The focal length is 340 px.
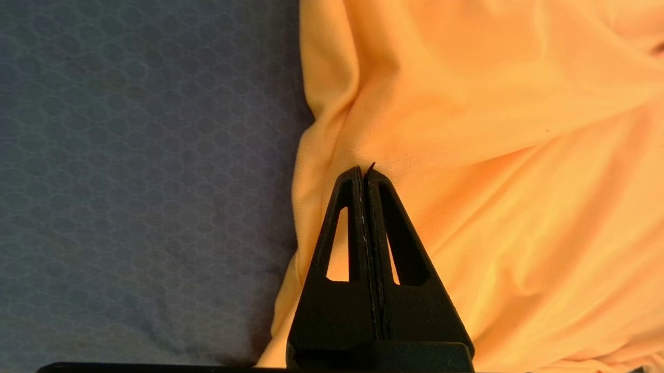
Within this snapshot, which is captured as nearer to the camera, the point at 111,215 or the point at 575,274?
the point at 111,215

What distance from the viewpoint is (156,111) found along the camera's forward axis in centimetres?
12.9

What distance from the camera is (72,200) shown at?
0.129 m

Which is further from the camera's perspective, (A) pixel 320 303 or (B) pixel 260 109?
(B) pixel 260 109

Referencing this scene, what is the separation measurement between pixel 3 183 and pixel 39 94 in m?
0.036

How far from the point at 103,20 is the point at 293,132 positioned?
78 millimetres

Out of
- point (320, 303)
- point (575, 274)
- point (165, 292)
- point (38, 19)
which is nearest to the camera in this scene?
point (320, 303)

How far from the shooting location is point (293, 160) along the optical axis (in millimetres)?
150

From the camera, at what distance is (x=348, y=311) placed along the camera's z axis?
0.078 meters

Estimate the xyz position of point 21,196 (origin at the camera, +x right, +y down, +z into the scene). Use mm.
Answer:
(-116, 2, 124)

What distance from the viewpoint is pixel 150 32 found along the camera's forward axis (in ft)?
0.401

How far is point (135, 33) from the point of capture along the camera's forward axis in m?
0.121

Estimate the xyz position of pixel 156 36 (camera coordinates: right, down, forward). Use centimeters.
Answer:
(-6.5, -5.7, 12.3)

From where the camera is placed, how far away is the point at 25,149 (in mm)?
121

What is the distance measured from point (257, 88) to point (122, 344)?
0.133 m

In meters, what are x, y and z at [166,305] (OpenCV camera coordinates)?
(-0.077, 0.053, 0.154)

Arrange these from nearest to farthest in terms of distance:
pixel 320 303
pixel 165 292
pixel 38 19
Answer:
1. pixel 320 303
2. pixel 38 19
3. pixel 165 292

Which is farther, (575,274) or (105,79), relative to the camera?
(575,274)

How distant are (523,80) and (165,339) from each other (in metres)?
0.207

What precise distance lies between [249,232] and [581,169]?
0.184m

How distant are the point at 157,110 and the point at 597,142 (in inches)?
8.72

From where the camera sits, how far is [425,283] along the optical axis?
0.082 m

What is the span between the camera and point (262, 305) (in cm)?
17.1
